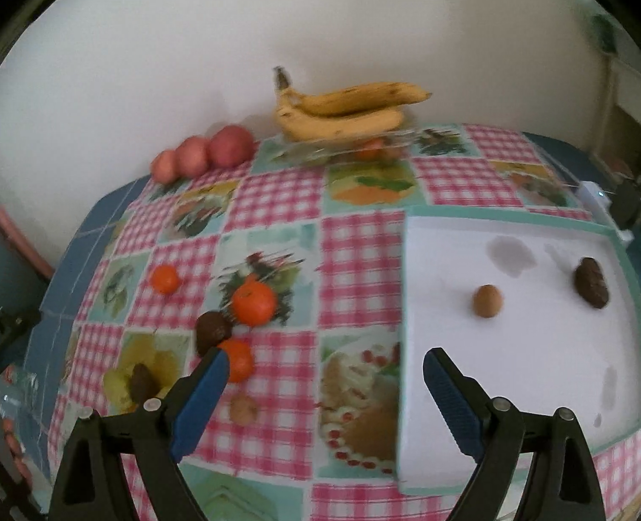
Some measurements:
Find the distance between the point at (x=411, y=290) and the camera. I'd estimate 20.7 cm.
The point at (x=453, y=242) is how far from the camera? It's about 22.6 cm away.
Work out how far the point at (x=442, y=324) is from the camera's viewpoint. That's 18.4 cm.
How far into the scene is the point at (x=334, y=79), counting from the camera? It's roughly 36.3 cm from the lens.
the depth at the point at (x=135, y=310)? 26.3 cm, roughly.
